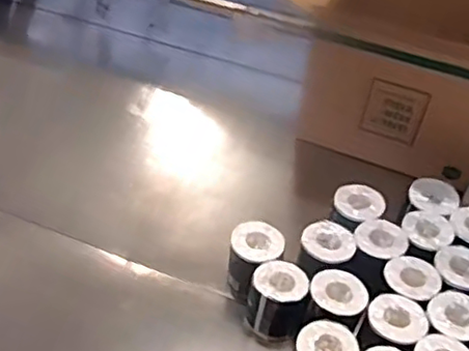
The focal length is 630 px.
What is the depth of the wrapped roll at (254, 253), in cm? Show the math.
Opposite edges: (244, 221), (244, 302)
Physical size ≈ 14.9 cm
Size in the image = 302 - 221 = 81 px
Depth = focal length * physical size / size in the image = 630 * 14.9 / 81 = 115.9 cm
